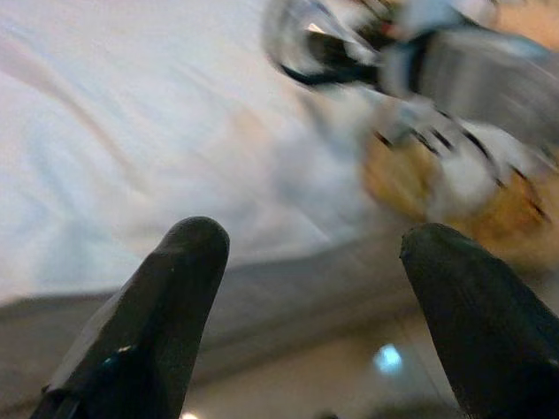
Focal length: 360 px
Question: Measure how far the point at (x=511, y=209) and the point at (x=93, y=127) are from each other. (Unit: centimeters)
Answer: 50.2 cm

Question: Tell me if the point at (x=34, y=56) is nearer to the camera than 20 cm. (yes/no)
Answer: no

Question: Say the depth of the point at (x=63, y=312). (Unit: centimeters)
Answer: The point at (x=63, y=312) sits about 30.2 cm away.

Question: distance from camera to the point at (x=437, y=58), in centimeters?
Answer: Its depth is about 27.3 cm.

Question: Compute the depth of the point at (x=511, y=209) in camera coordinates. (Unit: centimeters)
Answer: The depth is 46.3 cm.

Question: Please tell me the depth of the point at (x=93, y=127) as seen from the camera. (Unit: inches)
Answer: I'd estimate 14.0 in.

